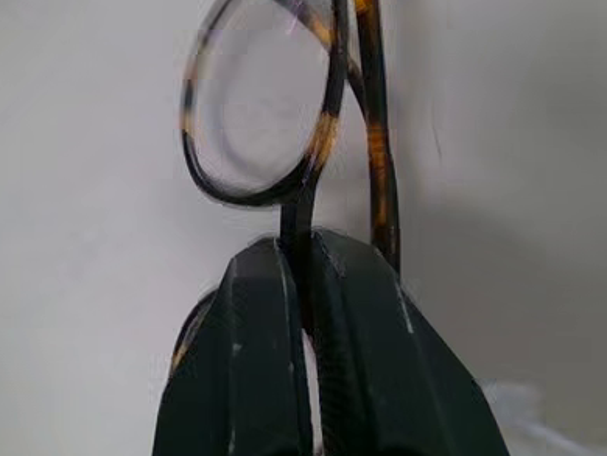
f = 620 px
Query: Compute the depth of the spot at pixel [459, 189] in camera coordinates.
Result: Roughly 11.9 cm
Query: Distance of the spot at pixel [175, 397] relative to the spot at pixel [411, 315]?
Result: Roughly 2.9 cm
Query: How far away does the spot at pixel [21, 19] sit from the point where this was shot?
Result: Roughly 15.5 cm
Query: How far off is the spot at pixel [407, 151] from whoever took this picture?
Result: Roughly 12.1 cm
